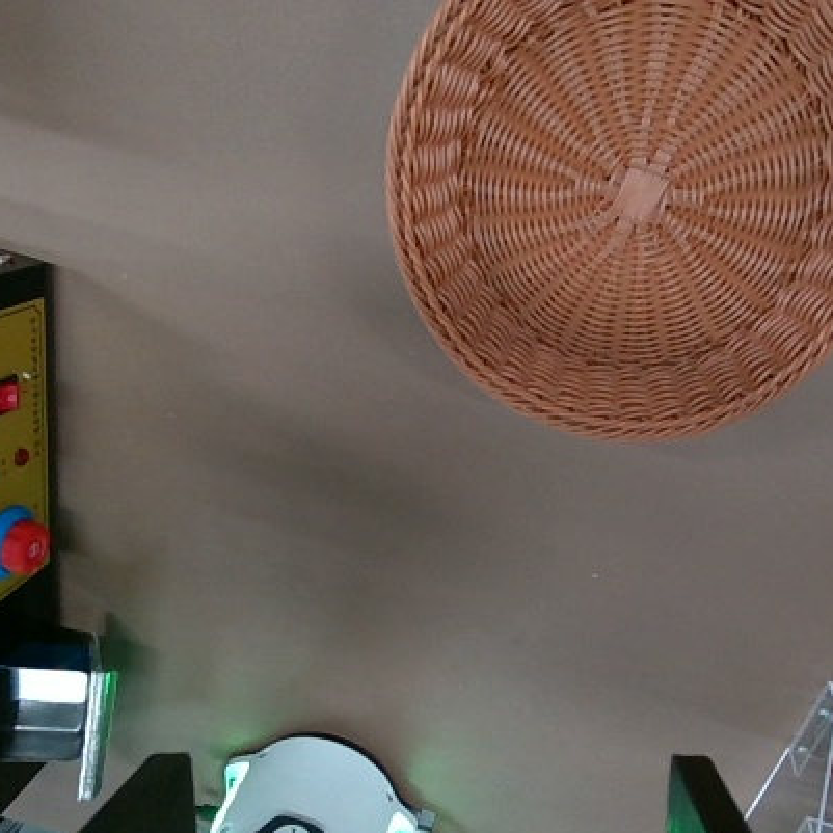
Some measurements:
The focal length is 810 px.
Prompt: To grab the basket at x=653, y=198, do I steer left or right?
Response: right

Prompt: would 200 mm of forward travel leave the gripper short of the basket
Response: yes

